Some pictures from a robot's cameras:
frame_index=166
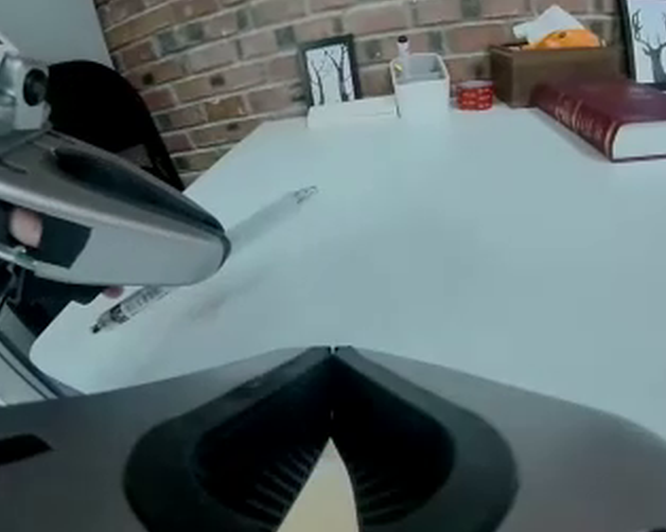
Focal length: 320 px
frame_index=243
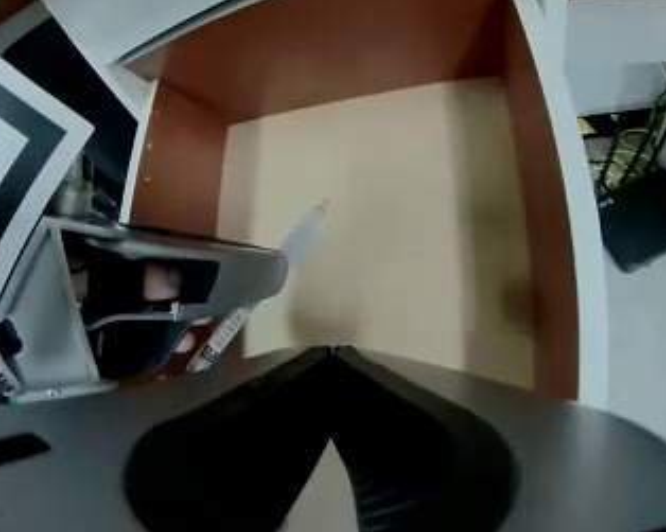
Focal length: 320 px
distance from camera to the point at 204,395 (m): 0.08
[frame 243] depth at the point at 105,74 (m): 0.18
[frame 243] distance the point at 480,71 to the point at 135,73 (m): 0.27
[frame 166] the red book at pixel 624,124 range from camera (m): 0.24
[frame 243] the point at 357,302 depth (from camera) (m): 0.25
